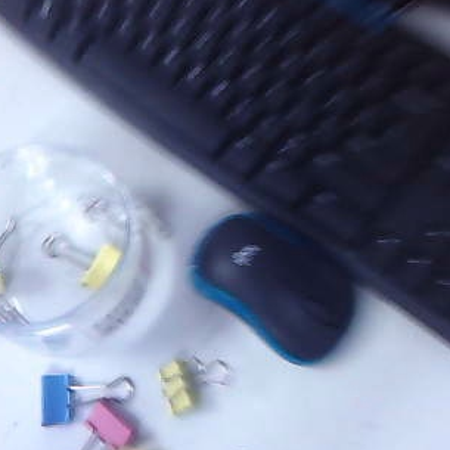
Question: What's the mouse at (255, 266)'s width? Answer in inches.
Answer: 2.2 inches

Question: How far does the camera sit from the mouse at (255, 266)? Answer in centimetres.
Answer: 34.8 centimetres

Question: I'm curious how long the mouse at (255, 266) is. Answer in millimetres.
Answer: 89 millimetres

